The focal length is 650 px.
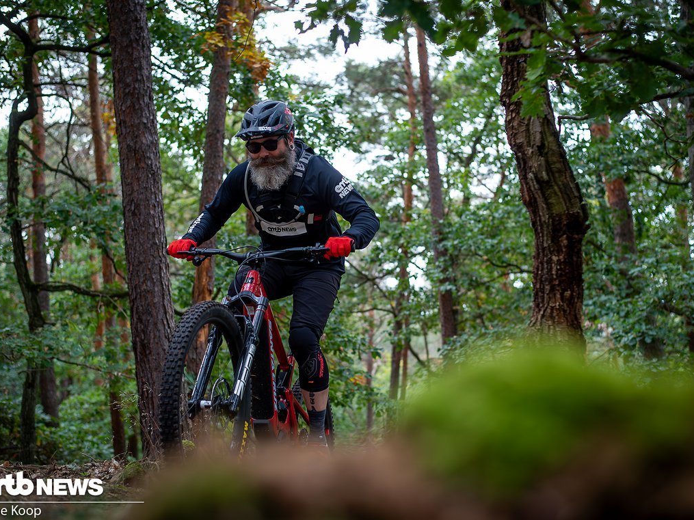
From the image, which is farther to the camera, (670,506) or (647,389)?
(647,389)

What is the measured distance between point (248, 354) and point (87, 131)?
21.9 m

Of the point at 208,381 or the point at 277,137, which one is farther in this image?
the point at 277,137

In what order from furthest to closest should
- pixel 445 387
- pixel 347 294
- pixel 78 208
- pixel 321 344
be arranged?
pixel 347 294
pixel 321 344
pixel 78 208
pixel 445 387

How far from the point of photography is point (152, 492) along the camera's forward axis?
109 cm

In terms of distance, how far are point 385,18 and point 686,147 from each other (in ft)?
7.42

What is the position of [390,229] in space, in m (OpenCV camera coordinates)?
(1.37, -0.96, 20.61)

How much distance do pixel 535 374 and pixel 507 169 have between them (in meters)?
17.6

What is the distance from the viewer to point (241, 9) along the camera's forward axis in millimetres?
11722

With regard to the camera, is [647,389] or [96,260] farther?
[96,260]

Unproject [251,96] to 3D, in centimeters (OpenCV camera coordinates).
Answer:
(-164, -282, 1114)

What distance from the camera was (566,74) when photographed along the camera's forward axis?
3471 millimetres

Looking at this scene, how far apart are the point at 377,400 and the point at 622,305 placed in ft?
21.6

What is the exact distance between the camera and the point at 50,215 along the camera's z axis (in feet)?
30.4

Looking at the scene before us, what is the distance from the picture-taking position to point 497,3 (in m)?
5.40

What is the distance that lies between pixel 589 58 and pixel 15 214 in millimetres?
8517

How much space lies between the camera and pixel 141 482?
13.4ft

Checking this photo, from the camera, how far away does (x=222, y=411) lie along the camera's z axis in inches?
154

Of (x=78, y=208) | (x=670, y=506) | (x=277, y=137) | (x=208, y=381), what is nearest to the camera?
(x=670, y=506)

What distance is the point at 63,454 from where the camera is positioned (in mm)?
11899

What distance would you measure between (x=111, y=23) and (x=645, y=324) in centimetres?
766

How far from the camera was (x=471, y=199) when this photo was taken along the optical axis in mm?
23509

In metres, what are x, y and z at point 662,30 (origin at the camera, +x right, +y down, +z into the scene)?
(1.38, -1.00, 2.83)
